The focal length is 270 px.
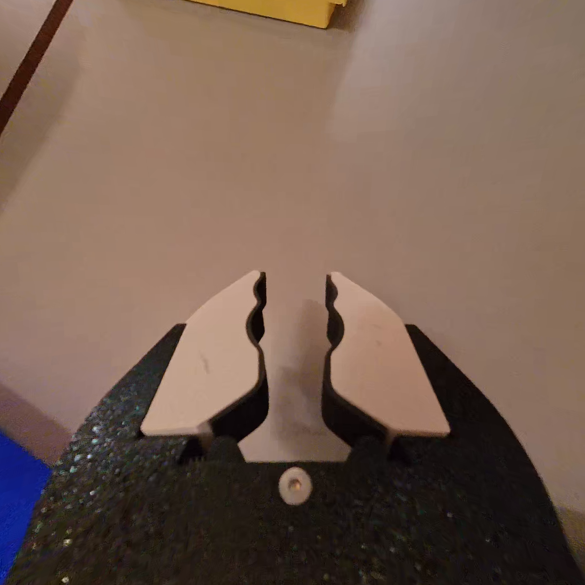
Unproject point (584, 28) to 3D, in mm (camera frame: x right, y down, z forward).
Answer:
(299, -269, 281)

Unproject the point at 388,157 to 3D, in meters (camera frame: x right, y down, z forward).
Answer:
(0.091, -0.125, 0.258)

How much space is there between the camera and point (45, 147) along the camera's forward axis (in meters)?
0.28

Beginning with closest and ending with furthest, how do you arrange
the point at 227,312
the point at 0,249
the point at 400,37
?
the point at 227,312 < the point at 0,249 < the point at 400,37

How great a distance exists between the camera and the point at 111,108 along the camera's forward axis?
28.9 centimetres

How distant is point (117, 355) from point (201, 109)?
0.818ft

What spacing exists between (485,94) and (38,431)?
1.614ft

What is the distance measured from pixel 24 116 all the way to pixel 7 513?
35.4cm

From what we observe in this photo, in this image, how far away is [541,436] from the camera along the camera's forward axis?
0.19m

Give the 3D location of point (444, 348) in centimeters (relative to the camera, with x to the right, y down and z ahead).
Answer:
(12.1, 4.5, 21.3)

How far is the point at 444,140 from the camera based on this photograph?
0.851 ft

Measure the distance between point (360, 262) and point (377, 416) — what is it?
7.23 inches

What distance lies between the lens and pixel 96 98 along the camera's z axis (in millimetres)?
294

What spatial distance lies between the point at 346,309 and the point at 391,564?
6.9cm

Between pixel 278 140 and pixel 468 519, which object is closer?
pixel 468 519

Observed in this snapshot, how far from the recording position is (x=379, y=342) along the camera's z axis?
0.277 feet

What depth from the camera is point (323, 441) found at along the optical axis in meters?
0.20

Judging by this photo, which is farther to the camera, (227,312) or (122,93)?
(122,93)

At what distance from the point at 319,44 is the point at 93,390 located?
0.40 meters

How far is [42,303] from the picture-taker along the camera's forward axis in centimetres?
24.1

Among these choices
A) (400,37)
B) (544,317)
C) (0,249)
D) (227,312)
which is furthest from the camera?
(400,37)

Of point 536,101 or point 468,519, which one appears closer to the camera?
point 468,519

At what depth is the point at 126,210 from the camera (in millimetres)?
259
